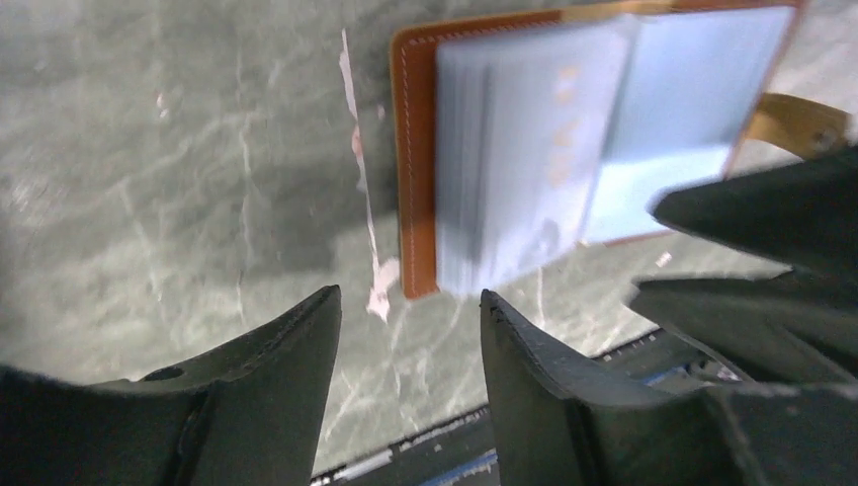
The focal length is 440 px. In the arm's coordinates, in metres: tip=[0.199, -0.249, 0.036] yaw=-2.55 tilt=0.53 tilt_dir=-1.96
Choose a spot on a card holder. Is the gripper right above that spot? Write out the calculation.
Card holder: at (805, 134)
Spot straight below the gripper: (383, 257)
Gap right in the image ≈ 0.175 m
Gap up in the image ≈ 0.037 m
Image right, in the arm's axes = (cos(yaw), sin(yaw)) = (cos(-2.55), sin(-2.55)) = (-0.830, -0.558)
Image up, in the arm's axes = (-sin(yaw), cos(yaw)) = (0.558, -0.830)
Move = gap right · image right + gap up · image up = 0.175 · (-0.830, -0.558) + 0.037 · (0.558, -0.830) = (-0.125, -0.128) m
New position = tip + move = (0.199, -0.249) + (-0.125, -0.128) = (0.074, -0.377) m
Length of the move = √((-0.125)² + (-0.128)²) = 0.179 m
Lined up (within 0.02 m)? 0.179 ≥ 0.02, so no
